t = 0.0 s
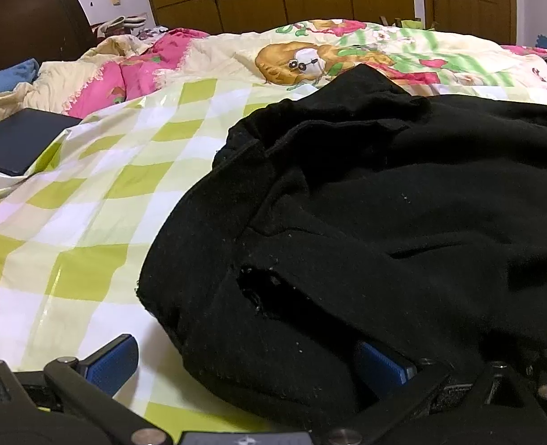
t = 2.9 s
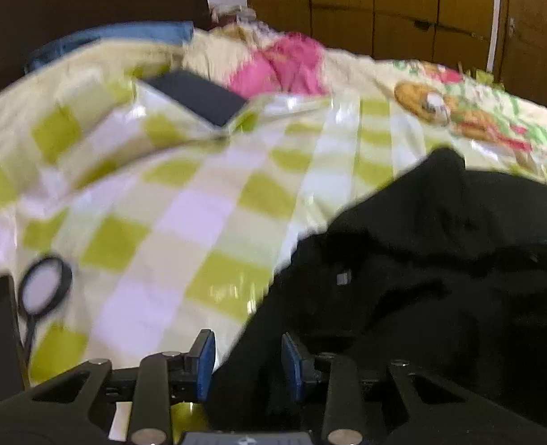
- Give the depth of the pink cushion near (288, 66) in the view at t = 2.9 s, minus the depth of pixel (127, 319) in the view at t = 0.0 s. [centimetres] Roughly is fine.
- 58cm
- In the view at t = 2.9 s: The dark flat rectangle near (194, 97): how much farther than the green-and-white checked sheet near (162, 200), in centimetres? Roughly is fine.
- 21cm
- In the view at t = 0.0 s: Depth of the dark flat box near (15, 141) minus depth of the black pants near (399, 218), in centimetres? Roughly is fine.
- 21cm
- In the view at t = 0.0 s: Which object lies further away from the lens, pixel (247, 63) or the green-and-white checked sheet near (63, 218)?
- pixel (247, 63)
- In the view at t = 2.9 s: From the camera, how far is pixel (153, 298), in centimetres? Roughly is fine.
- 23cm
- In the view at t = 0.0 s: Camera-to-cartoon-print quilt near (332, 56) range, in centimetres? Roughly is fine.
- 57cm
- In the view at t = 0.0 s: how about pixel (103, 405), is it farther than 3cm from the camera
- yes
